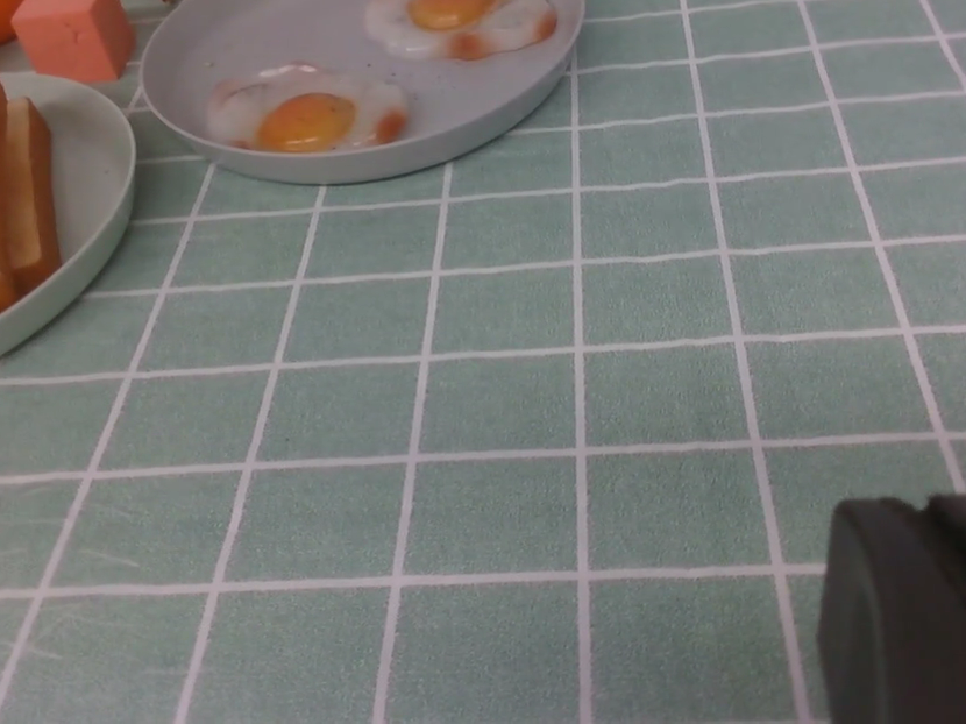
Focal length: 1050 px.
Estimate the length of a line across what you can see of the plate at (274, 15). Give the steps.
Actual size ≈ 18.3 cm
Opposite edges: (140, 75), (577, 38)
Size in the image = sqrt((577 - 140)^2 + (75 - 38)^2) = 439 px
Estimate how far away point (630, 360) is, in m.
0.32
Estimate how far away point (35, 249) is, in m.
0.36
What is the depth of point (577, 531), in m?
0.28
